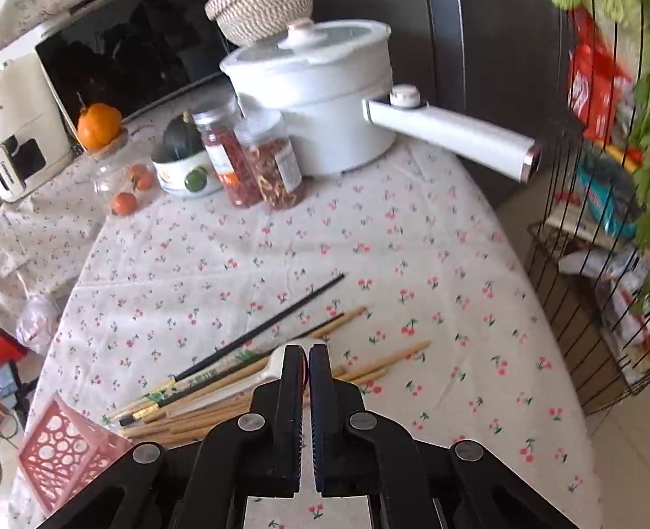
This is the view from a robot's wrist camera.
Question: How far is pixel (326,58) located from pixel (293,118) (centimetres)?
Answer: 8.9

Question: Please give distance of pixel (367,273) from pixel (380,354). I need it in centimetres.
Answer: 9.1

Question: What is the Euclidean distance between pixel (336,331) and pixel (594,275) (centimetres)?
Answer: 33.7

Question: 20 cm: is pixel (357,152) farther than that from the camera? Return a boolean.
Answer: True

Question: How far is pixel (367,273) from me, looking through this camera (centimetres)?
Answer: 34.0

